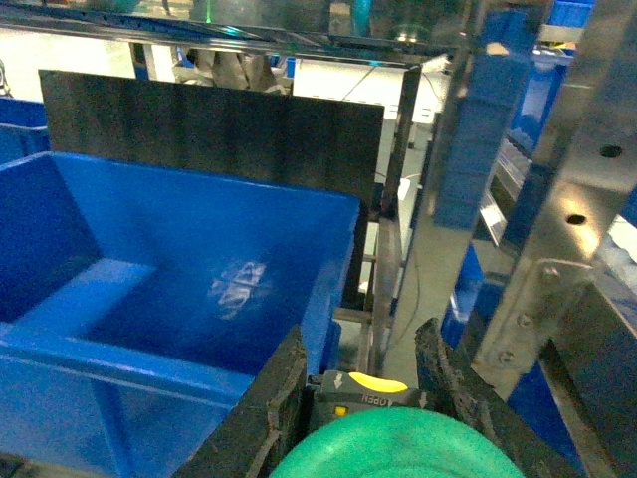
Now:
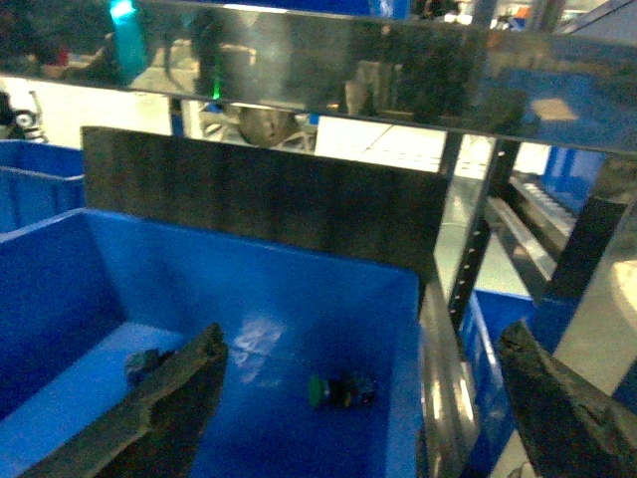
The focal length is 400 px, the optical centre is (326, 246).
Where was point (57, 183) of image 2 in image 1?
[24, 133]
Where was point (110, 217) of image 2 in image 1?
[76, 159]
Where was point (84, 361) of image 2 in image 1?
[62, 291]
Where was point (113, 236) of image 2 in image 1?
[80, 177]
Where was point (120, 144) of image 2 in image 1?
[78, 87]
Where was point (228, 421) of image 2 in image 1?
[194, 334]
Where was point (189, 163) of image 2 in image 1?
[145, 103]
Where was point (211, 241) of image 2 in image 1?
[171, 177]
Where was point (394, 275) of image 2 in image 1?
[338, 200]
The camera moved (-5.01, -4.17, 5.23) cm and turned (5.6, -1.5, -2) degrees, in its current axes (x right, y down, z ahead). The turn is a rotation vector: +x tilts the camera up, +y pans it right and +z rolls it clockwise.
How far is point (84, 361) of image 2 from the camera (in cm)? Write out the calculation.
Same point in image 1: (62, 291)
Lens distortion: small
Corrected for the turn = (62, 291) rotated by (-5.6, 1.5, 2) degrees = (71, 321)
Parallax in y = 321 - 361 = -40 px
Pixels from centre = 321 - 246 = 75 px
Depth = (focal length * move down - pixels from centre * move ahead) / parallax = (400 * (-4.17) - 75 * 5.23) / (-40) = (-1668 - 392.25) / (-40) = -2060.25 / (-40) = 51.5 cm
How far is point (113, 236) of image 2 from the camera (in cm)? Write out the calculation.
Same point in image 1: (80, 177)
Lens distortion: small
Corrected for the turn = (80, 177) rotated by (-5.6, 1.5, 2) degrees = (99, 209)
Parallax in y = 209 - 236 = -27 px
Pixels from centre = 209 - 246 = -37 px
Depth = (focal length * move down - pixels from centre * move ahead) / parallax = (400 * (-4.17) - (-37) * 5.23) / (-27) = (-1668 - (-193.51)) / (-27) = -1474.49 / (-27) = 54.6 cm
